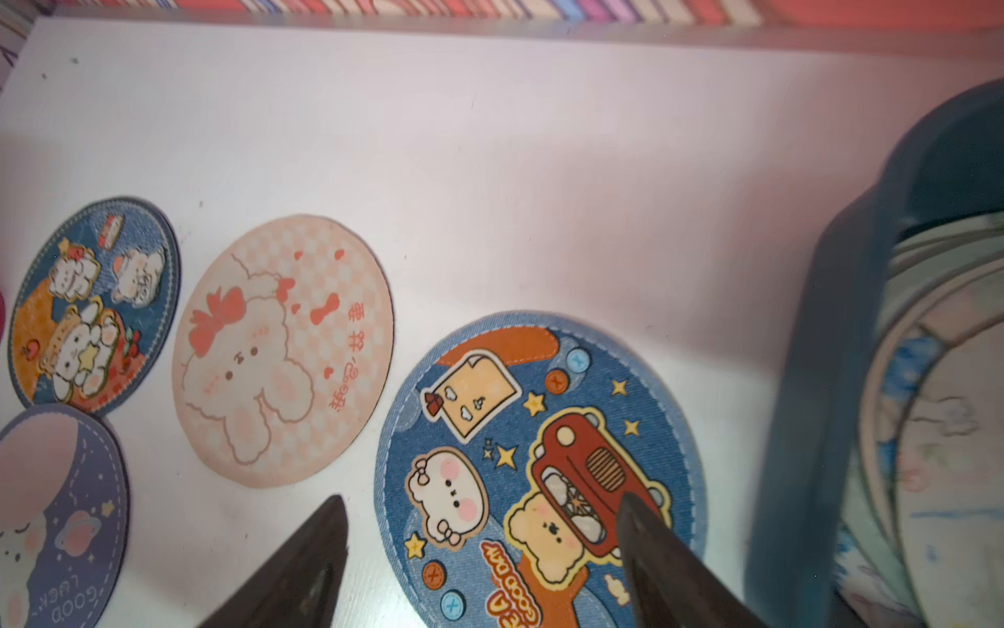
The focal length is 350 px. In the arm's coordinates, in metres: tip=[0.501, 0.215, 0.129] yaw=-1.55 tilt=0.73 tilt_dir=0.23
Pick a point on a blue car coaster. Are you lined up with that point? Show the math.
Blue car coaster: at (538, 435)
Spot straight below the gripper: (525, 459)
Offset right in the picture ~ 0.008 m
Offset up in the picture ~ 0.013 m
Picture right, in the arm's axes = (cos(yaw), sin(yaw)) = (cos(-1.55), sin(-1.55)) = (0.021, -1.000)
Picture up, in the arm's axes = (-sin(yaw), cos(yaw)) = (1.000, 0.021)
Move = offset right * picture right + offset up * picture up = 0.008 * (0.021, -1.000) + 0.013 * (1.000, 0.021) = (0.013, -0.008) m
Goal = tip + move = (0.501, 0.215) + (0.013, -0.008) = (0.514, 0.207) m
Length of the move = sqrt(0.013**2 + (-0.008)**2) = 0.015 m
Lined up (within 0.02 m)? 0.015 < 0.02, so yes
